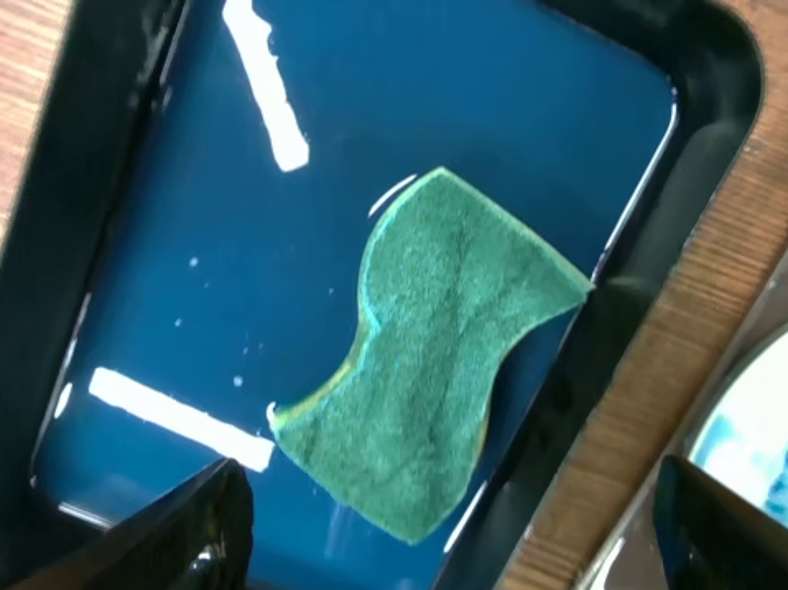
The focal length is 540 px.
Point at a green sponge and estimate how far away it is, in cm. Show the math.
Position in the image: (428, 352)
Edges: (334, 498), (510, 214)
Size in pixels = sqrt((510 - 334)**2 + (498 - 214)**2) = 334 px
Real size ~ 11.3 cm
Distance from the camera = focal length * real size / size in pixels = 540 * 11.3 / 334 = 18.3 cm
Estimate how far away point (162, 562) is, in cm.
6.9
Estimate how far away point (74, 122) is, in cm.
16.1
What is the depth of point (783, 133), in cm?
19.3
